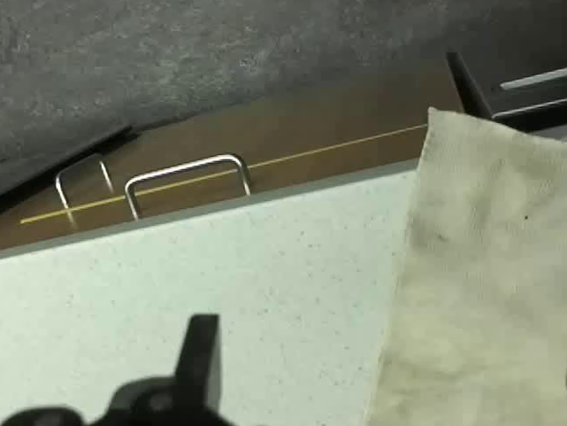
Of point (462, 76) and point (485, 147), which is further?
point (462, 76)

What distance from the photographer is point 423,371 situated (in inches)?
16.32

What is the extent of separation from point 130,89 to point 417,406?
41.22 inches

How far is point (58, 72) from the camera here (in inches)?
52.52

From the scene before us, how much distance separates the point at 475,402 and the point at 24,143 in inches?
48.85

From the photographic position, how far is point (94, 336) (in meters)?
0.46

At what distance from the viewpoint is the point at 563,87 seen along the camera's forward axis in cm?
43.4

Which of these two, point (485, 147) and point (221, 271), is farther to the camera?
point (221, 271)

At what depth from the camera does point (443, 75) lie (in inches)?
29.38

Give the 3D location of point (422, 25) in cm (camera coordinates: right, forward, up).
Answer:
(23.6, 113.3, 31.8)

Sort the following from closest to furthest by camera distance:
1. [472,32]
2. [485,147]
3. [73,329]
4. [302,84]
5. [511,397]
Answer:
1. [485,147]
2. [511,397]
3. [73,329]
4. [472,32]
5. [302,84]

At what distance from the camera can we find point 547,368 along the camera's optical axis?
39.7 centimetres

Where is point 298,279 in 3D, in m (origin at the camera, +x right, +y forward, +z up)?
(0.009, 0.409, -0.042)

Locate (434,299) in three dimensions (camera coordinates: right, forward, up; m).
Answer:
(0.092, 0.396, -0.053)

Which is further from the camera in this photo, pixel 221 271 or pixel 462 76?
pixel 462 76

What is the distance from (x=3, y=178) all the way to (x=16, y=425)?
0.87 meters

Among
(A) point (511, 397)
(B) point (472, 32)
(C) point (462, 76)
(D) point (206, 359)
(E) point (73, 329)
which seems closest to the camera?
(D) point (206, 359)

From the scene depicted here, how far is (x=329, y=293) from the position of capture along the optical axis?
0.41 metres

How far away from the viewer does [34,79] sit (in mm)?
1352

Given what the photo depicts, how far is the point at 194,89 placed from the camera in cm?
128.5

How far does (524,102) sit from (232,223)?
20.0 centimetres

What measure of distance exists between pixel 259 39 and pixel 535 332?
36.55 inches

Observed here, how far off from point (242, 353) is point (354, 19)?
851 millimetres
